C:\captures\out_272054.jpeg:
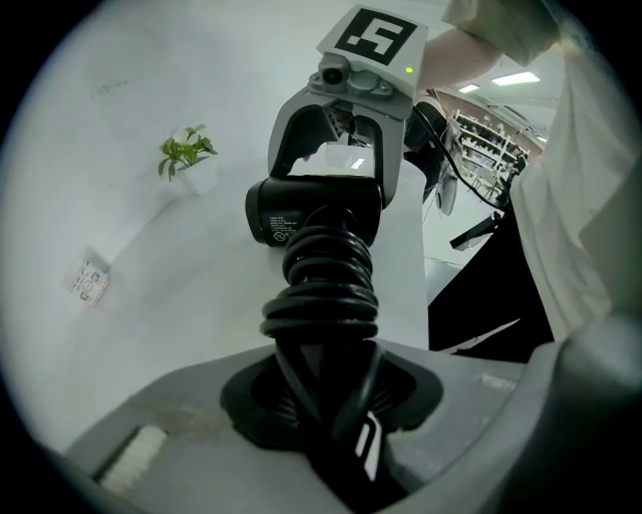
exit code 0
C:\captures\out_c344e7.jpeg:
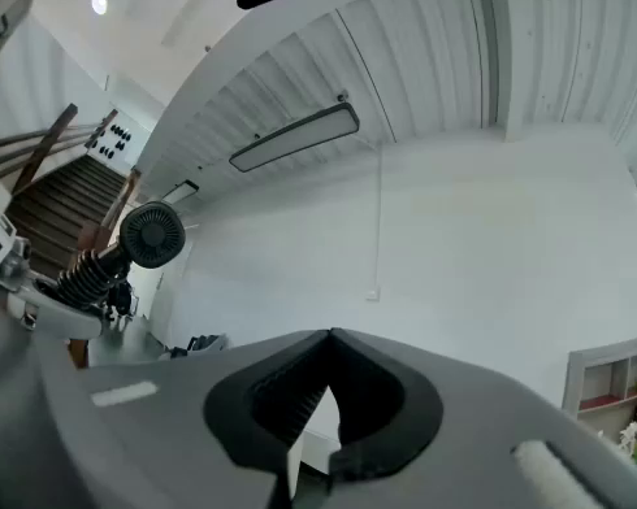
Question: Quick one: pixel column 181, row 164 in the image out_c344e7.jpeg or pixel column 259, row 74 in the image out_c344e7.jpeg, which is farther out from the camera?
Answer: pixel column 181, row 164 in the image out_c344e7.jpeg

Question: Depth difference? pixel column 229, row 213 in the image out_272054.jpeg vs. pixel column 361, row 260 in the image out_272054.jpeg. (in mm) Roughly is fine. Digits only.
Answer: 108

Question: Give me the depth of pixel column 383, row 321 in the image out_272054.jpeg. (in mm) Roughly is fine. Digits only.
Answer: 118

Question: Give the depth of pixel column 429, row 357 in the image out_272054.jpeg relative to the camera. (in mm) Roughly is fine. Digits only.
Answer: 62

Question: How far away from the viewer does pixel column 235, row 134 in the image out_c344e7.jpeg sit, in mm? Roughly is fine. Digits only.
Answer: 1565

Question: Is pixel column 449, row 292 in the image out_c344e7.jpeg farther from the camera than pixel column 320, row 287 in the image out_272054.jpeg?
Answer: yes

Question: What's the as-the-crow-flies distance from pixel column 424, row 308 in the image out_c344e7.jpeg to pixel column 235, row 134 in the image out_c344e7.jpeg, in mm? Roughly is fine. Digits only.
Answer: 2024

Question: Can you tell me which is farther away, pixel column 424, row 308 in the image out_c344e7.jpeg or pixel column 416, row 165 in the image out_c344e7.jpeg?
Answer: pixel column 416, row 165 in the image out_c344e7.jpeg

